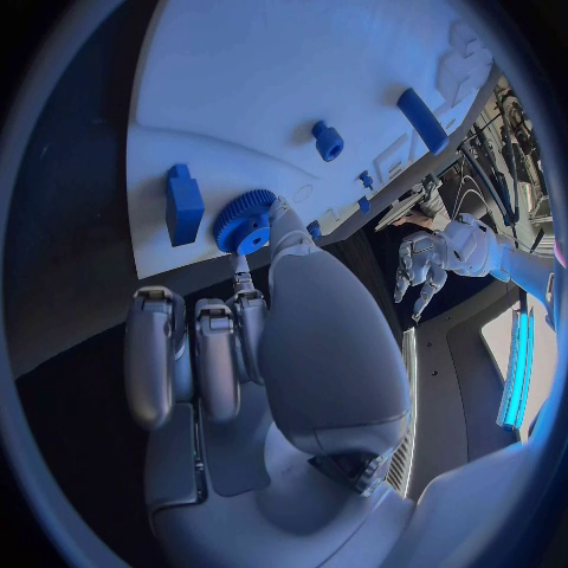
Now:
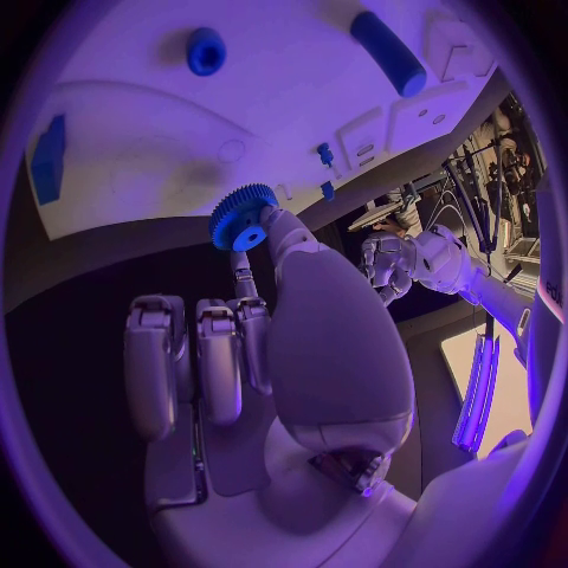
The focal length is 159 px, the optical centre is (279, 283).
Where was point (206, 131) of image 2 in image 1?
[290, 182]
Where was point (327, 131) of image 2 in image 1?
[367, 162]
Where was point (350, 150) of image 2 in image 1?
[384, 171]
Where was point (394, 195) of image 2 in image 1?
[416, 186]
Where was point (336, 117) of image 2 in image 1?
[375, 151]
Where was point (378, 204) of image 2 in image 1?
[401, 199]
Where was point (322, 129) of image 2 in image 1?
[364, 162]
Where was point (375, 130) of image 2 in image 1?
[402, 151]
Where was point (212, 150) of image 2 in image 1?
[290, 194]
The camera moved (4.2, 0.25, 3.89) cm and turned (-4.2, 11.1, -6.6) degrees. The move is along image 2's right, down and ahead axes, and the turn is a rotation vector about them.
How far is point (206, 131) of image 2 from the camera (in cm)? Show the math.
In image 1: (290, 182)
Lens distortion: too large to triangulate
Depth by eye ≈ 8.0 cm
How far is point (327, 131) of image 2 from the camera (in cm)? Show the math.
In image 1: (367, 162)
Lens distortion: too large to triangulate
Depth by eye ≈ 12.5 cm
